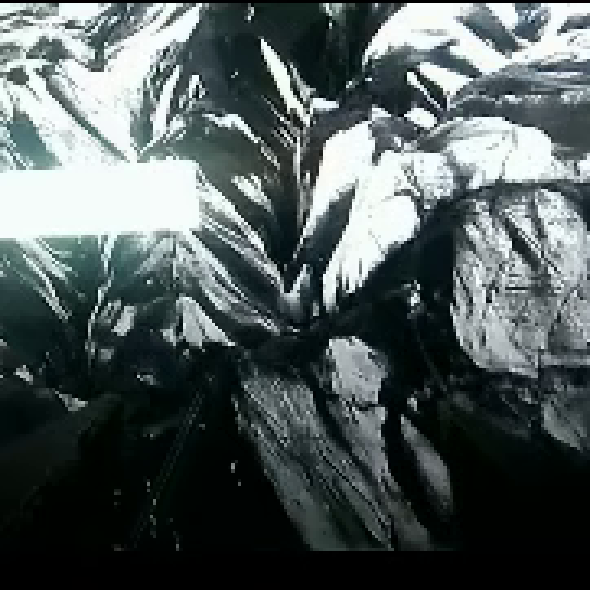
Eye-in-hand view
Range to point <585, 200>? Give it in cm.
30.5 centimetres from the camera.
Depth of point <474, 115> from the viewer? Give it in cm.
Somewhere near 29.8 centimetres.
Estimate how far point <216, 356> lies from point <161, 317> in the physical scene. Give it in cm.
About 3.1 centimetres.
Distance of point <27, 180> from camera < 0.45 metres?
yes
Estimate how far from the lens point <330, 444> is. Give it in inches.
The depth is 13.8 inches.
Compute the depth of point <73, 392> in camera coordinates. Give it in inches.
That's 13.8 inches.
